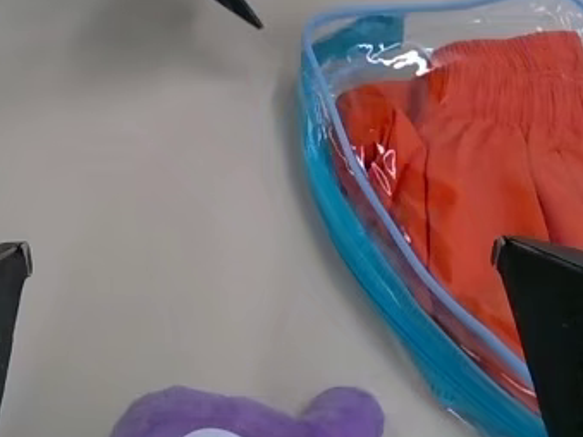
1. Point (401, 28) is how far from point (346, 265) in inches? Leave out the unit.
6.2
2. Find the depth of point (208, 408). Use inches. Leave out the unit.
7.6
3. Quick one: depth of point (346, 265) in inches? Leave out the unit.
10.9
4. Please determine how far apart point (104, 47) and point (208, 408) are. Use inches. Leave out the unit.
9.6
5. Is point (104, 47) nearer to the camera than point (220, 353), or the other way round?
point (220, 353)
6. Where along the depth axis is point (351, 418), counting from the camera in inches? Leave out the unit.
8.4
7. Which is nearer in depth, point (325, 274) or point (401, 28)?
point (325, 274)
